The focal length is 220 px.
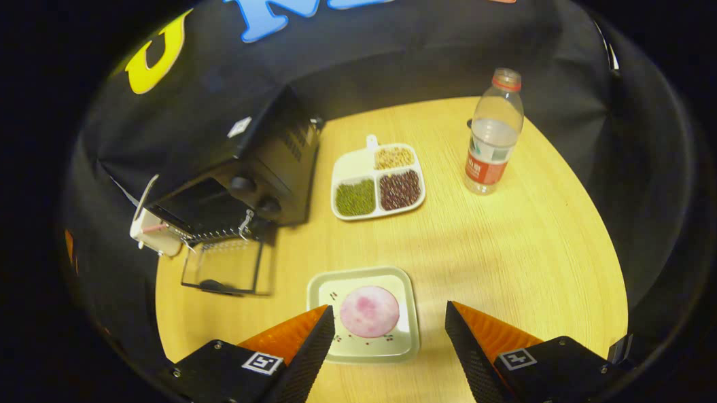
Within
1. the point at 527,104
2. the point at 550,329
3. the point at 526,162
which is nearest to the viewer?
the point at 550,329

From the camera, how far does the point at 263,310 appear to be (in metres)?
0.308

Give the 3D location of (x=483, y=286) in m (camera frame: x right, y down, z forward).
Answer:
(0.160, 0.124, 0.228)

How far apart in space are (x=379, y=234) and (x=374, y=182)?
0.102m

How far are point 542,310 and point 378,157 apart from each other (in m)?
0.397

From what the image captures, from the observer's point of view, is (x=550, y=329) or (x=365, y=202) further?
(x=365, y=202)

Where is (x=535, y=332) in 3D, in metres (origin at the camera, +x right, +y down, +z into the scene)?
(0.224, 0.191, 0.159)

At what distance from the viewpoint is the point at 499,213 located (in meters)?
0.280

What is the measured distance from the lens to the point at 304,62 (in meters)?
0.373

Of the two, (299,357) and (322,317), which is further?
(322,317)

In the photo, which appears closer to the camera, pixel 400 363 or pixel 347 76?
pixel 400 363

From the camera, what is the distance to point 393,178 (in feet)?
1.188

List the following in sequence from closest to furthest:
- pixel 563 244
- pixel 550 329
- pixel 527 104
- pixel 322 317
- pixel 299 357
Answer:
pixel 299 357
pixel 322 317
pixel 550 329
pixel 563 244
pixel 527 104

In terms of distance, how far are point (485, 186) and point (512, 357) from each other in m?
0.287

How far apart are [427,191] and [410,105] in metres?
0.318

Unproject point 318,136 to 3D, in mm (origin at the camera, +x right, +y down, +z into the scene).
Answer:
(-107, -192, 540)

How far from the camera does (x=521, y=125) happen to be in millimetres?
184

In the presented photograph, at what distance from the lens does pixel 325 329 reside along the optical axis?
112 millimetres

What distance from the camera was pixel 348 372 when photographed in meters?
0.211

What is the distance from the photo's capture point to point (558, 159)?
11.53 inches

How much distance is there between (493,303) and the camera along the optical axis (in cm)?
21.0

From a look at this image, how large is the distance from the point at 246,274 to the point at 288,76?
0.481 metres

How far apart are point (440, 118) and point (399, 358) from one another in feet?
1.736
